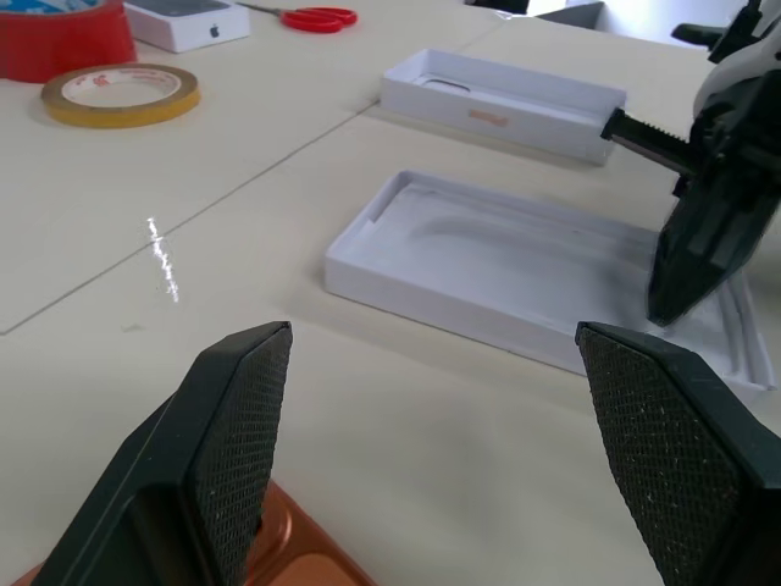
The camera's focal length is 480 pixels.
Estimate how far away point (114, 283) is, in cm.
21.4
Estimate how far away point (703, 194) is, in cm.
18.8
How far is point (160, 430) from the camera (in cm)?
6.2
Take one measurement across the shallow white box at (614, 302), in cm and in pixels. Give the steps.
Real size: about 18.5 cm
Edge pixels: (349, 226), (764, 345)
Size in pixels = sqrt((764 - 349)^2 + (345 - 226)^2) = 432 px
